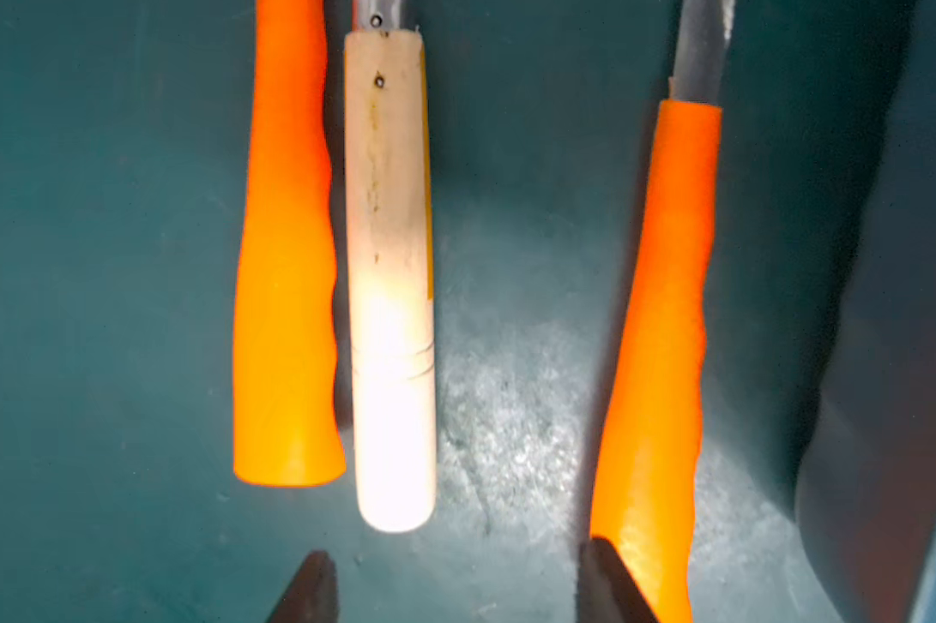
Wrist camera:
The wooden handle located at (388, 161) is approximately 0.9 inches in width.
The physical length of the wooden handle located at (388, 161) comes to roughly 5.0 inches.
